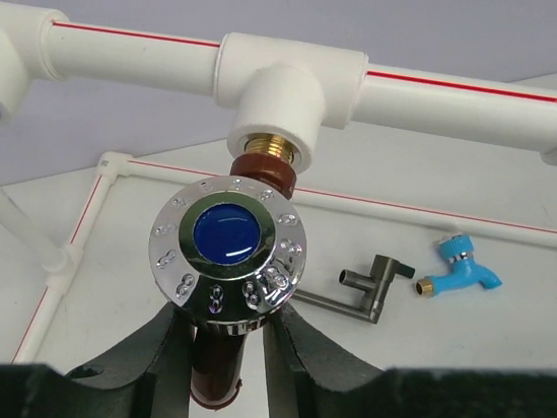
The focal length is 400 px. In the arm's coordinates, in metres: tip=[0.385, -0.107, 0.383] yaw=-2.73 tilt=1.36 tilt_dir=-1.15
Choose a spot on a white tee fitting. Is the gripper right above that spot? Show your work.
White tee fitting: pixel (287, 86)
Spot straight below the gripper: (230, 295)
Error right in the picture ≈ 0.025 m
Error up in the picture ≈ 0.084 m
Picture right, in the arm's axes = (cos(yaw), sin(yaw)) = (cos(-2.73), sin(-2.73)) = (-0.916, -0.400)
Picture up, in the arm's axes = (-sin(yaw), cos(yaw)) = (0.400, -0.916)
Move = error right × picture right + error up × picture up = 0.025 × (-0.916, -0.400) + 0.084 × (0.400, -0.916) = (0.011, -0.087) m
New position = tip + move = (0.385, -0.107) + (0.011, -0.087) = (0.396, -0.194) m
Length of the move = √(0.011² + (-0.087)²) = 0.088 m
Lined up (within 0.02 m)? 0.088 ≥ 0.02, so no
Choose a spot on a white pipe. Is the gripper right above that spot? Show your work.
White pipe: pixel (86, 51)
Spot straight below the gripper: (230, 295)
Error right in the picture ≈ -0.070 m
Error up in the picture ≈ 0.120 m
Picture right, in the arm's axes = (cos(yaw), sin(yaw)) = (cos(-2.73), sin(-2.73)) = (-0.916, -0.400)
Picture up, in the arm's axes = (-sin(yaw), cos(yaw)) = (0.400, -0.916)
Move = error right × picture right + error up × picture up = -0.070 × (-0.916, -0.400) + 0.120 × (0.400, -0.916) = (0.112, -0.082) m
New position = tip + move = (0.385, -0.107) + (0.112, -0.082) = (0.497, -0.189) m
Length of the move = √(0.112² + (-0.082)²) = 0.139 m
Lined up (within 0.02 m)? 0.139 ≥ 0.02, so no
